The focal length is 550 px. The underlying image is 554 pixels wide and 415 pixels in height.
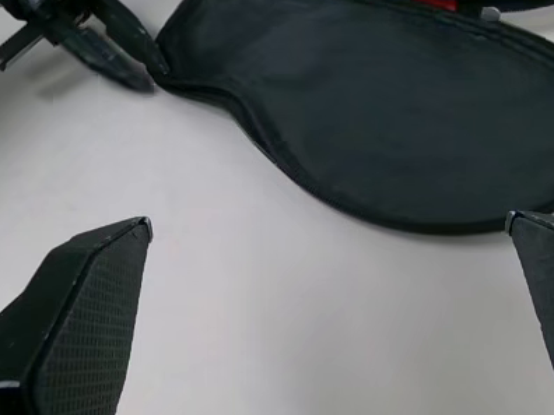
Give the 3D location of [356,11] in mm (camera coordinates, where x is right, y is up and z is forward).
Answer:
(51, 126, 349)

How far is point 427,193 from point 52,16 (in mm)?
237

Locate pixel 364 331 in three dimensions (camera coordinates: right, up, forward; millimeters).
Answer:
(35, -50, 222)

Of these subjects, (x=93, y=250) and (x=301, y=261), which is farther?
(x=301, y=261)

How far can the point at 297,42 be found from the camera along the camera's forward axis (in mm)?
338

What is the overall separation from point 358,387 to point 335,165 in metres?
0.11

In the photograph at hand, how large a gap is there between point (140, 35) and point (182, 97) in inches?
1.85

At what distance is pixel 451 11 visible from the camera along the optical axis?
13.03 inches

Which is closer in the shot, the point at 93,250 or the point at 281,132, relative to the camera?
the point at 93,250

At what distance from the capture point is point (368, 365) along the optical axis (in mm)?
212

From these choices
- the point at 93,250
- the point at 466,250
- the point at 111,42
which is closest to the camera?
the point at 93,250

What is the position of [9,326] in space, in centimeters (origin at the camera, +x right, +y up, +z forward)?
(-3.2, -1.4, 6.6)

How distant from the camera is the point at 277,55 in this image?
333 mm

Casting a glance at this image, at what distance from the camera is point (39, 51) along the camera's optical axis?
1.247 feet

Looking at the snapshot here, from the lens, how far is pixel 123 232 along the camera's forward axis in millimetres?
93

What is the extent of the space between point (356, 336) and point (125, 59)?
22.6cm

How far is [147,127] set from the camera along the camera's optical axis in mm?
321

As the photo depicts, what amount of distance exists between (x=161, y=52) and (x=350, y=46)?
11.8cm

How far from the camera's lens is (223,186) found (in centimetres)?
28.5

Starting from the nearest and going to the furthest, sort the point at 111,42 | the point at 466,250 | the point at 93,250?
the point at 93,250
the point at 466,250
the point at 111,42

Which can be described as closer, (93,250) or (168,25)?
(93,250)

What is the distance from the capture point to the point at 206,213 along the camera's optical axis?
27.5 centimetres

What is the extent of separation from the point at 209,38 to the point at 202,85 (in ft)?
0.17
